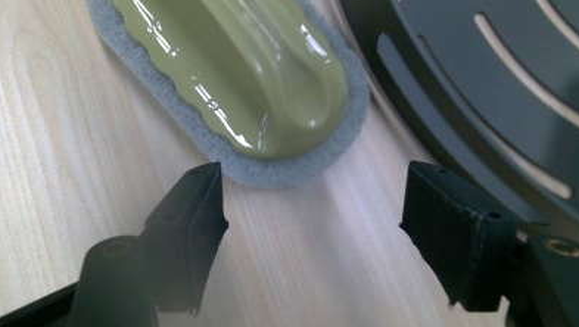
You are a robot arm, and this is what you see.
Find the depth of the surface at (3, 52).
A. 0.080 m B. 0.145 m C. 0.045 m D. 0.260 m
B
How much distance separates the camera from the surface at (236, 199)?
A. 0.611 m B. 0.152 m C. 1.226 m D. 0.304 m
B
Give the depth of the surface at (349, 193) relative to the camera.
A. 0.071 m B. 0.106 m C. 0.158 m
C
